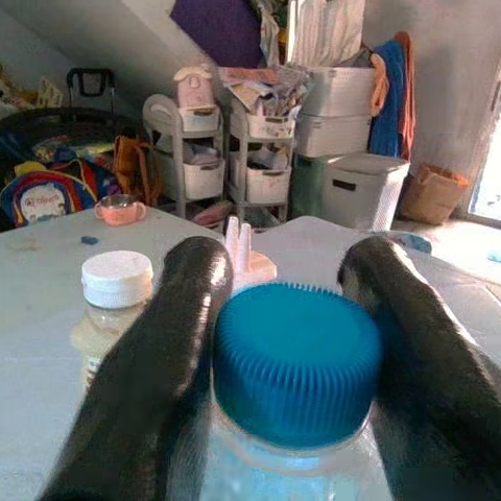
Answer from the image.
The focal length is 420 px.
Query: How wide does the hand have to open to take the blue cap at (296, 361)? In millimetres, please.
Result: 28 millimetres
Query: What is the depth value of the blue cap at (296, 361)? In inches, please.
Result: 2.7 inches
